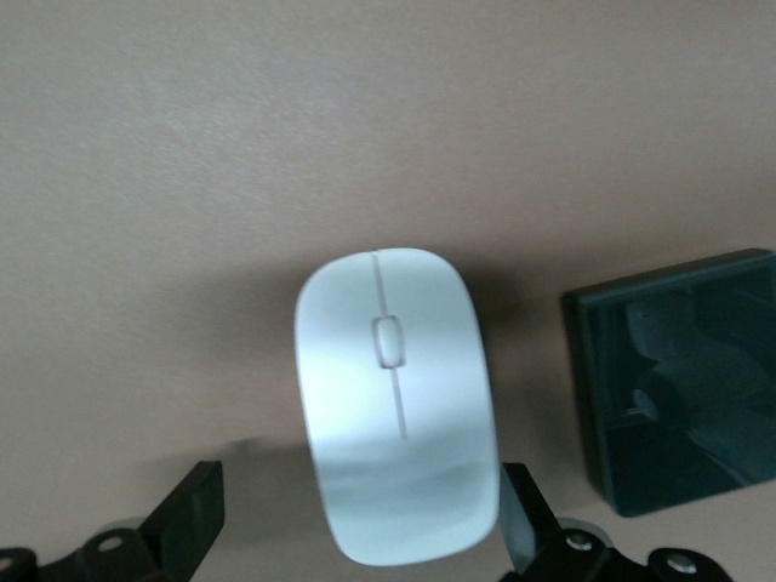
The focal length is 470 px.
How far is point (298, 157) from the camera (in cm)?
15.2
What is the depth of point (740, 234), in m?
0.171
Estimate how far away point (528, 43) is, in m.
0.152
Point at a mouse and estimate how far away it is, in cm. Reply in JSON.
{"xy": [392, 369], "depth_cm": 14.7}
